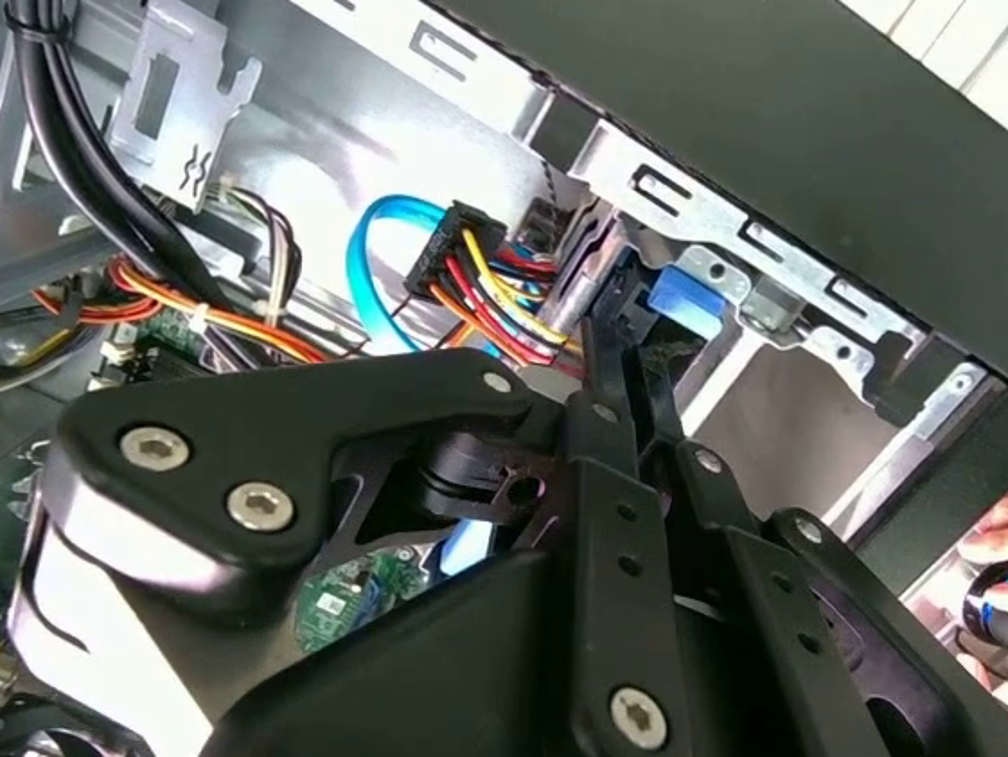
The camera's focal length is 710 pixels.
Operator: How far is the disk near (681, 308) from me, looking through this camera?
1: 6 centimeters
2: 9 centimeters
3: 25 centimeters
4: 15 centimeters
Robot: 4
